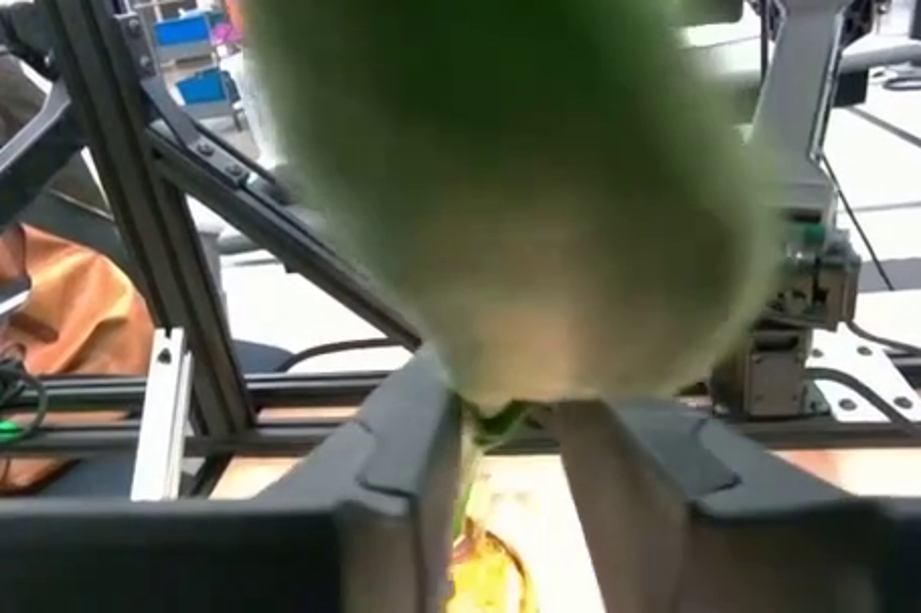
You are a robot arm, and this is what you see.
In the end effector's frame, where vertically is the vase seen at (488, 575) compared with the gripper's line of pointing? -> 13.4 cm down.
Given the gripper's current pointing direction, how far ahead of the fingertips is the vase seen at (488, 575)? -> 8.1 cm.
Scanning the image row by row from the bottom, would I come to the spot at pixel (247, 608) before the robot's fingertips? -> Yes.
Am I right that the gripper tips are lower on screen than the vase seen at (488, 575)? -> No.
